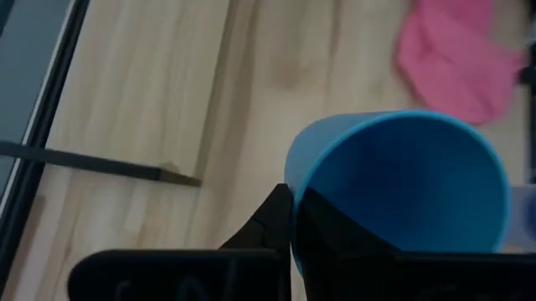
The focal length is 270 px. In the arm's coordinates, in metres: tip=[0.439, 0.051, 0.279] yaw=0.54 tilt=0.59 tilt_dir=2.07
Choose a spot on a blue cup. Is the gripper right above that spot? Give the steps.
Blue cup: at (403, 166)
Going straight down, the gripper lands at: (271, 215)
Gap right in the image ≈ 0.061 m
Gap up in the image ≈ 0.020 m
Image right, in the arm's axes = (cos(yaw), sin(yaw)) = (cos(0.54), sin(0.54)) = (0.858, 0.514)
Image up, in the arm's axes = (-sin(yaw), cos(yaw)) = (-0.514, 0.858)
Move = gap right * image right + gap up * image up = 0.061 * (0.858, 0.514) + 0.020 * (-0.514, 0.858) = (0.042, 0.049) m
New position = tip + move = (0.439, 0.051) + (0.042, 0.049) = (0.481, 0.100) m
Distance to move = sqrt(0.042^2 + 0.049^2) = 0.065 m
Lined up (within 0.02 m)? 0.065 >= 0.02, so no
